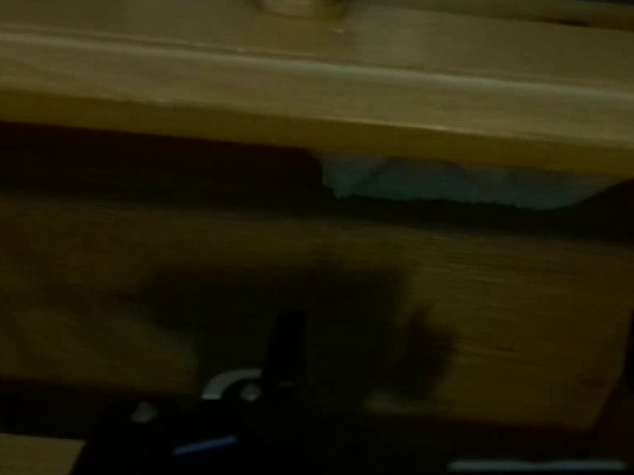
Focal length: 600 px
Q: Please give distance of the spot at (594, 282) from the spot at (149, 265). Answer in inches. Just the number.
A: 11.2
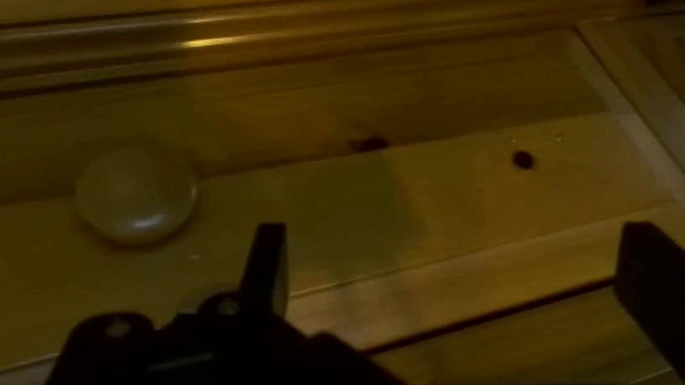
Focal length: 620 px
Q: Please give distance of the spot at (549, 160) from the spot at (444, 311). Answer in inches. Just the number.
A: 4.0
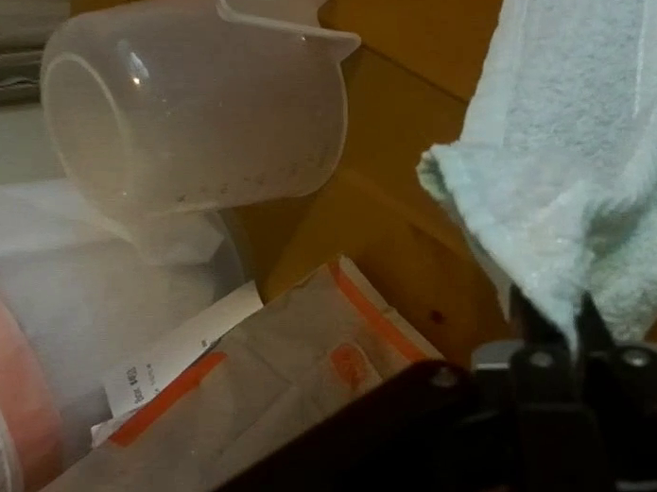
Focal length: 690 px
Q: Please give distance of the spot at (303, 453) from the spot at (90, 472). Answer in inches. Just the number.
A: 9.2
